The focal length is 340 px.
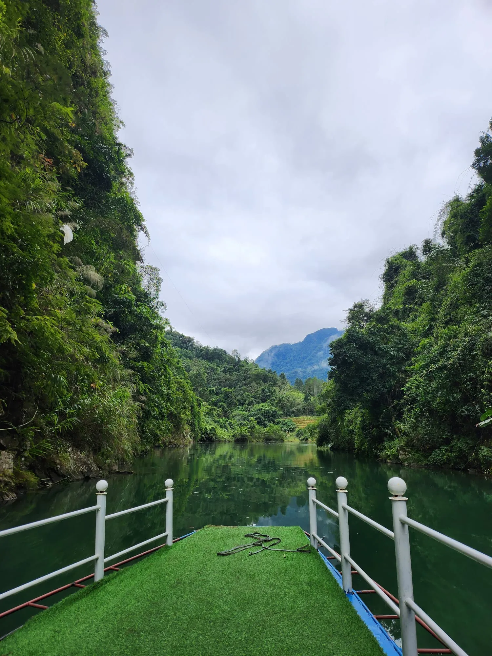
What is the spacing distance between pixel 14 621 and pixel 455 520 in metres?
6.44

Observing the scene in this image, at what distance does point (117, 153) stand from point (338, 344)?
42.2ft

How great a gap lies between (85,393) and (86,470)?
2.29m

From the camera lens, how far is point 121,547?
15.2 ft

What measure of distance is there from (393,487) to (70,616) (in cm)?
216

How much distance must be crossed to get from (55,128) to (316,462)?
15635 mm

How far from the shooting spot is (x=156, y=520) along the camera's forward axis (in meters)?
6.20

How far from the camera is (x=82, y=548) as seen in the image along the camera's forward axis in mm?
4559

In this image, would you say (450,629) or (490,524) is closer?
(450,629)

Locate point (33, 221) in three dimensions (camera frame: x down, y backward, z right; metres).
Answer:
(-1.53, -4.95, -3.07)

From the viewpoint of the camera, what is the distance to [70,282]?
7102mm

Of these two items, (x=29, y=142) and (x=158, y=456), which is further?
(x=158, y=456)

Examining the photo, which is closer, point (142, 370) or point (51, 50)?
point (51, 50)

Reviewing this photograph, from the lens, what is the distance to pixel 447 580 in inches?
150

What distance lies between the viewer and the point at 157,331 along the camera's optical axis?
1486cm

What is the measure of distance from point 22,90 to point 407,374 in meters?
16.2

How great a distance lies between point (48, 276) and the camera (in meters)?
4.91

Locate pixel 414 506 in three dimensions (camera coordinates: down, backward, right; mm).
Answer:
(3552, -6828, 3363)

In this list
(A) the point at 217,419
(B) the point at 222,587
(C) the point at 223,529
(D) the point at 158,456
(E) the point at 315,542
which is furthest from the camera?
(A) the point at 217,419

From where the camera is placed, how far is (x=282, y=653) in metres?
1.73

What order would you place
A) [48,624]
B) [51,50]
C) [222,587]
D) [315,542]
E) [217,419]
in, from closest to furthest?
[48,624] → [222,587] → [315,542] → [51,50] → [217,419]

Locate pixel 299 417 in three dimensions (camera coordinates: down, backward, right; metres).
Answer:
(12.99, -49.78, 7.79)

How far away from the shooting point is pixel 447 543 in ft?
4.02
